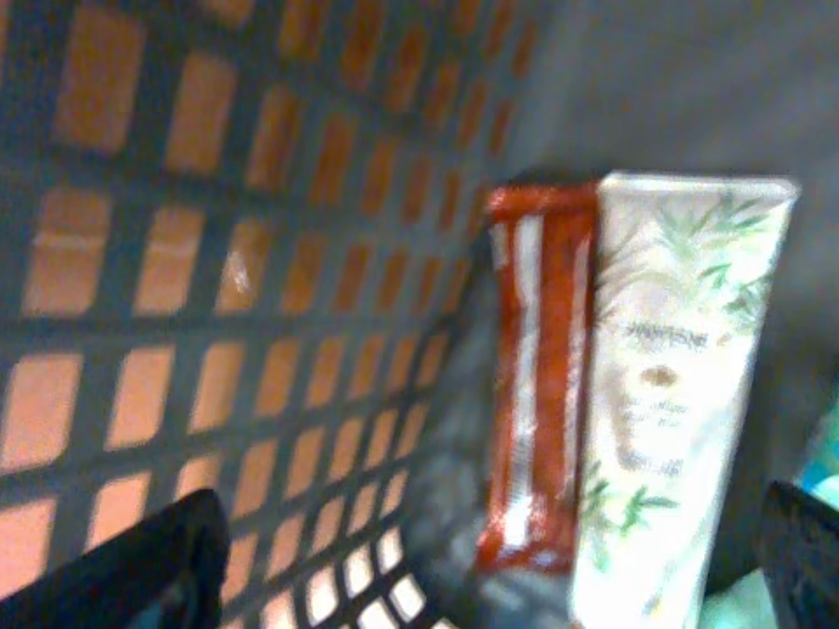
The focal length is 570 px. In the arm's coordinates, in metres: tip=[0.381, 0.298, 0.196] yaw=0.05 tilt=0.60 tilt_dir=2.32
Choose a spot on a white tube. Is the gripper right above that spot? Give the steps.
White tube: at (670, 385)
Spot straight below the gripper: (636, 400)
Offset right in the picture: about 0.012 m
Offset up in the picture: about 0.007 m
Picture right, in the arm's axes = (cos(yaw), sin(yaw)) = (cos(0.05), sin(0.05)) = (0.999, 0.050)
Picture up, in the arm's axes = (-sin(yaw), cos(yaw)) = (-0.050, 0.999)
Move = offset right * picture right + offset up * picture up = 0.012 * (0.999, 0.050) + 0.007 * (-0.050, 0.999) = (0.012, 0.008) m
Target = tip + move = (0.381, 0.298) + (0.012, 0.008) = (0.393, 0.306) m
Distance to move = sqrt(0.012^2 + 0.008^2) = 0.014 m
Lined up (within 0.02 m)? 0.014 < 0.02, so yes
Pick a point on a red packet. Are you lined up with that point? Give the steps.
Red packet: at (539, 367)
Spot straight below the gripper: (636, 400)
Offset right in the picture: about -0.043 m
Offset up in the picture: about 0.011 m
Picture right, in the arm's axes = (cos(yaw), sin(yaw)) = (cos(0.05), sin(0.05)) = (0.999, 0.050)
Picture up, in the arm's axes = (-sin(yaw), cos(yaw)) = (-0.050, 0.999)
Move = offset right * picture right + offset up * picture up = -0.043 * (0.999, 0.050) + 0.011 * (-0.050, 0.999) = (-0.044, 0.009) m
Target = tip + move = (0.381, 0.298) + (-0.044, 0.009) = (0.337, 0.307) m
Distance to move = sqrt((-0.044)^2 + 0.009^2) = 0.045 m
Lined up (within 0.02 m)? 0.045 >= 0.02, so no
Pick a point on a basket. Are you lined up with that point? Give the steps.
Basket: at (198, 262)
Spot straight below the gripper: (636, 400)
Offset right in the picture: about -0.095 m
Offset up in the picture: about 0.048 m
Picture right, in the arm's axes = (cos(yaw), sin(yaw)) = (cos(0.05), sin(0.05)) = (0.999, 0.050)
Picture up, in the arm's axes = (-sin(yaw), cos(yaw)) = (-0.050, 0.999)
Move = offset right * picture right + offset up * picture up = -0.095 * (0.999, 0.050) + 0.048 * (-0.050, 0.999) = (-0.097, 0.043) m
Target = tip + move = (0.381, 0.298) + (-0.097, 0.043) = (0.284, 0.341) m
Distance to move = sqrt((-0.097)^2 + 0.043^2) = 0.106 m
Lined up (within 0.02 m)? 0.106 >= 0.02, so no
